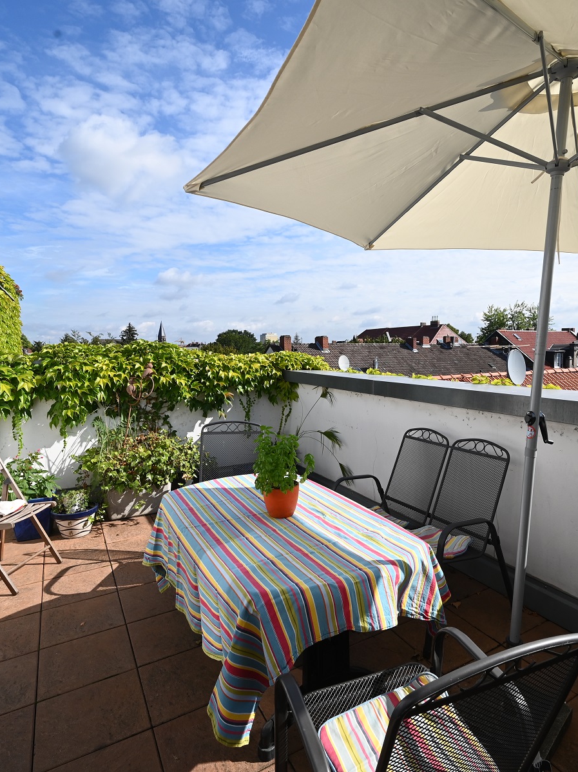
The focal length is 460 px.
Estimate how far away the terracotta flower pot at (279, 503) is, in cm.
228.3
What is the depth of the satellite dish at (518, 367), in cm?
342.8
